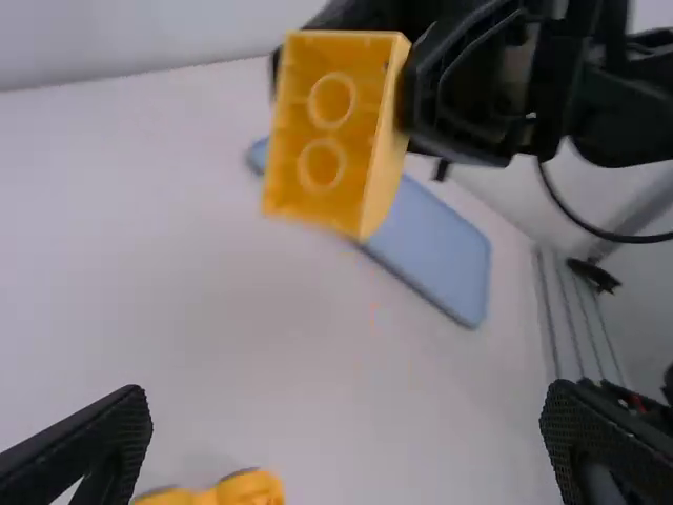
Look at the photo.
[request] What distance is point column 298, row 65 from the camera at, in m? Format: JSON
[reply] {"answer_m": 0.088}
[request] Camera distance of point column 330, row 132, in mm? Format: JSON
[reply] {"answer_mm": 84}
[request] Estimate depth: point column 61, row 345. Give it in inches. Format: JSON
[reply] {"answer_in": 10.3}
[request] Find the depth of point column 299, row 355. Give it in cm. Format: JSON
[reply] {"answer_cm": 35.7}
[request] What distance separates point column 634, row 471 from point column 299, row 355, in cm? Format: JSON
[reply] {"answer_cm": 30.8}
